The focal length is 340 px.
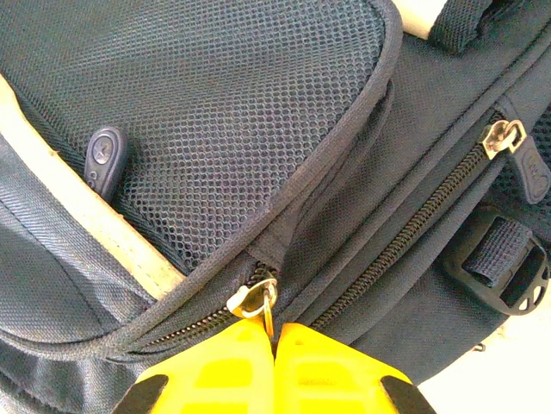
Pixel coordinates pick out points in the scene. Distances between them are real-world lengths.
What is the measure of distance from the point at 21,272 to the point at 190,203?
60 mm

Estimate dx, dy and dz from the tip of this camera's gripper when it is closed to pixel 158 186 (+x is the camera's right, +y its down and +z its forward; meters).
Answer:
(-0.033, -0.042, 0.002)

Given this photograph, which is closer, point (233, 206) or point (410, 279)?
point (233, 206)

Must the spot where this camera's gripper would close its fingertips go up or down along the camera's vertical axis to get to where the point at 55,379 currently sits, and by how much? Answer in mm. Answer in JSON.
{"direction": "down", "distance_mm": 26}

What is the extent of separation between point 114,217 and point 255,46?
0.068 metres

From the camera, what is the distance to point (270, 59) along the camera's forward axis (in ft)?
0.341

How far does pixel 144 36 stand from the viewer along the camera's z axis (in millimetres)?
121

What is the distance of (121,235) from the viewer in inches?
3.59

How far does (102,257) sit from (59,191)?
0.083 feet

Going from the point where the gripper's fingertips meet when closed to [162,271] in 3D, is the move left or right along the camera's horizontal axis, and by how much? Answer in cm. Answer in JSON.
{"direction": "left", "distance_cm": 3.0}

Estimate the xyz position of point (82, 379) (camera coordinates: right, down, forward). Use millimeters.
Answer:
(-69, 60, 119)

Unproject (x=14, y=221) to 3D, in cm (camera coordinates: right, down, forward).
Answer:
(-8.5, 0.4, 10.9)

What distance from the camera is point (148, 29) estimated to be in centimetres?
12.2

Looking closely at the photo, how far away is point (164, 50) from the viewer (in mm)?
117

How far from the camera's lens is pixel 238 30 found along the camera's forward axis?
112 millimetres

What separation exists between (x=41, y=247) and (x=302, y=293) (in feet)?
0.271

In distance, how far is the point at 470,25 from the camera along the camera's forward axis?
10.9 cm

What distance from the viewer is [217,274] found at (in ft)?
0.278

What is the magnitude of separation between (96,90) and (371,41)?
93 mm

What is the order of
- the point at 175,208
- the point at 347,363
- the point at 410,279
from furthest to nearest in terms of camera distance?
the point at 410,279 > the point at 175,208 > the point at 347,363

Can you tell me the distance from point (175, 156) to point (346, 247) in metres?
0.056

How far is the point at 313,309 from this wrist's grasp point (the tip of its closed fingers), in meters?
0.017

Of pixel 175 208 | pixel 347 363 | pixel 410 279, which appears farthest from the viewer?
pixel 410 279

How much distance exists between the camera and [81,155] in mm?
106

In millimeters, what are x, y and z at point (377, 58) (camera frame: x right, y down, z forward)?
(29, -42, 94)

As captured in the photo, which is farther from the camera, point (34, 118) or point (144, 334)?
point (34, 118)
